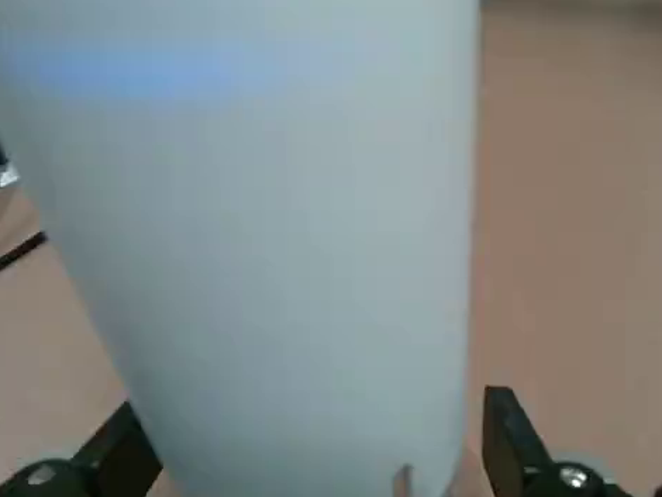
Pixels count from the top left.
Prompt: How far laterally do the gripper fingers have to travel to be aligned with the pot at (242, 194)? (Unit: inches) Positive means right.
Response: -0.2

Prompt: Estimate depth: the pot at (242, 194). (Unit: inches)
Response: 2.7

